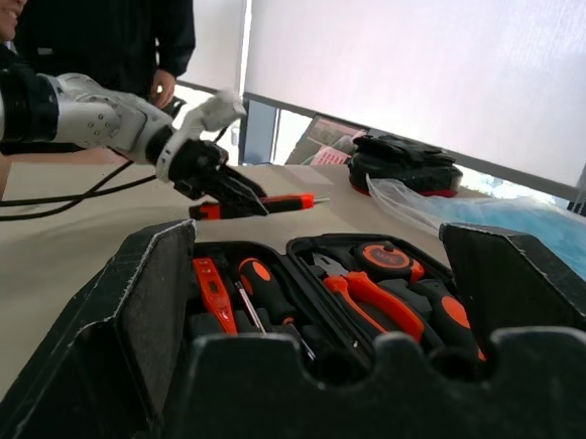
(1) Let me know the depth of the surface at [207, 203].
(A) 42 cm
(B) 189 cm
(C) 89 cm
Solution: A
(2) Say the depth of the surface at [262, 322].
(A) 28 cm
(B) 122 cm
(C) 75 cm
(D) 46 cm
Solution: A
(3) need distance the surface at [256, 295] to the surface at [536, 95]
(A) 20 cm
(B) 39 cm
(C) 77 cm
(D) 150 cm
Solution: C
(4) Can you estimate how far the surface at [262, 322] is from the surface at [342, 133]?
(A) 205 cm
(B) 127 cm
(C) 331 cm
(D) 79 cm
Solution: D
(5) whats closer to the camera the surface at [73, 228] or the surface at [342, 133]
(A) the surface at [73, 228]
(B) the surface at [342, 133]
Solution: A
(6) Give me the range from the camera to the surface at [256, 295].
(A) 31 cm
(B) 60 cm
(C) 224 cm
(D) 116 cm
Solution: A
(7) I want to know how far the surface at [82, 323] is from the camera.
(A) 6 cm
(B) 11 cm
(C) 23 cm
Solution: A
